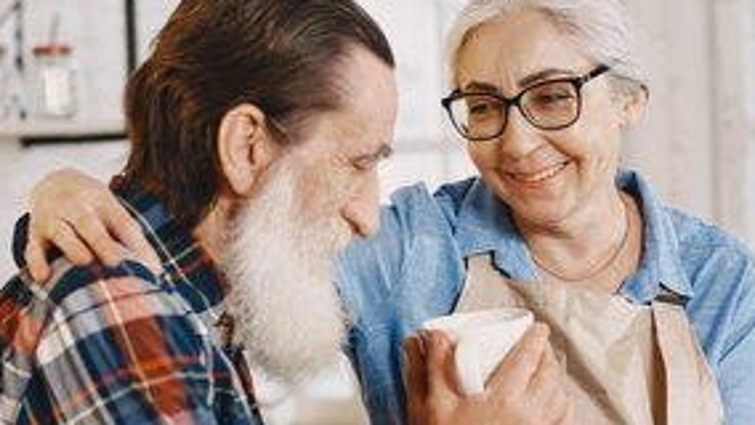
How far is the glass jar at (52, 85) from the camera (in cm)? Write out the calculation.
Opposite edges: (52, 42), (53, 119)
True size ≈ 15.9 cm
Size in pixels = √((53 − 52)² + (119 − 42)²) = 77 px
Focal length ≈ 1990 px
Distance = focal length × true size / size in pixels = 1990 × 15.9 / 77 = 410.9 cm
